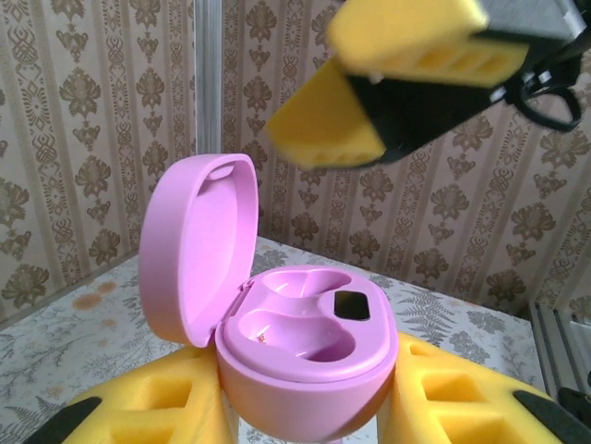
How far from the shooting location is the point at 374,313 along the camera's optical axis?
0.285ft

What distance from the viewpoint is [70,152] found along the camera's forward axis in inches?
22.00

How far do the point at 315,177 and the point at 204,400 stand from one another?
0.716m

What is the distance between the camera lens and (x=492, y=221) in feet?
2.132

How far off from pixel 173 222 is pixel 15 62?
0.557m

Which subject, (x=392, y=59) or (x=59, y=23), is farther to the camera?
(x=59, y=23)

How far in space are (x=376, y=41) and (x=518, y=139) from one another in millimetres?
602

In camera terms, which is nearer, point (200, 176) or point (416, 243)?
point (200, 176)

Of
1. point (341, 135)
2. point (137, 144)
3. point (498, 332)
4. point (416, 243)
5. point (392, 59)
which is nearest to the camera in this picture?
point (392, 59)

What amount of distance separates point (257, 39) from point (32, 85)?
0.403 metres

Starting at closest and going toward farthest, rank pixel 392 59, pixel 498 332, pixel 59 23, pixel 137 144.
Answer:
pixel 392 59 < pixel 59 23 < pixel 498 332 < pixel 137 144

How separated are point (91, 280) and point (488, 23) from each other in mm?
669

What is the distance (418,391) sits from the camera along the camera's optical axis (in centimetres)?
6.8

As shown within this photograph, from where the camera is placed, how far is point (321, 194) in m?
0.778

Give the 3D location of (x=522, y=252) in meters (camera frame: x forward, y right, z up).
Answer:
(0.648, 0.406, -0.055)

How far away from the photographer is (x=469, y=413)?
0.063 m

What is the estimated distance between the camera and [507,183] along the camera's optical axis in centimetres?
61.9

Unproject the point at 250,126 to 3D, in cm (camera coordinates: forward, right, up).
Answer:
(79.1, -10.5, 21.2)

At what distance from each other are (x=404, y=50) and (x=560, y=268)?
69.8 centimetres

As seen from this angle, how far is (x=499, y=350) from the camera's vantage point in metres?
0.554

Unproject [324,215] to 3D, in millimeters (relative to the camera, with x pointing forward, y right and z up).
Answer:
(795, 57, 15)

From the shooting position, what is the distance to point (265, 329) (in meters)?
0.086

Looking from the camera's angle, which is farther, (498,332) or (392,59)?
(498,332)
